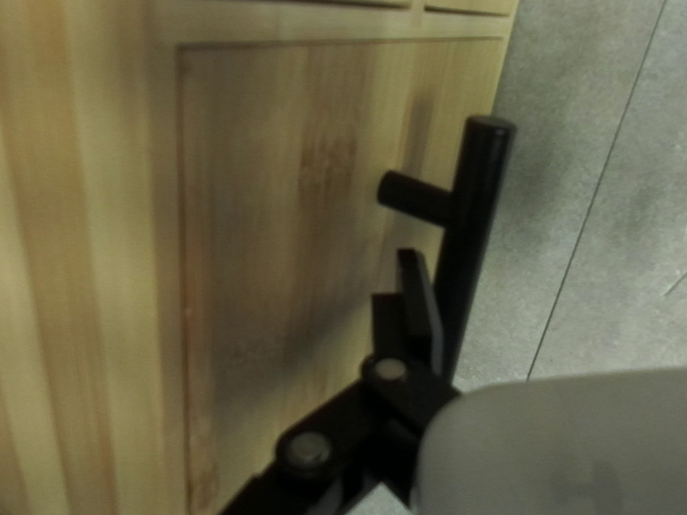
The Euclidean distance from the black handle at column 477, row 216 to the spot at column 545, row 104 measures 92 mm.
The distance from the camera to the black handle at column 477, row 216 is 135 mm.
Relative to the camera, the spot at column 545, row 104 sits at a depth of 200 mm.
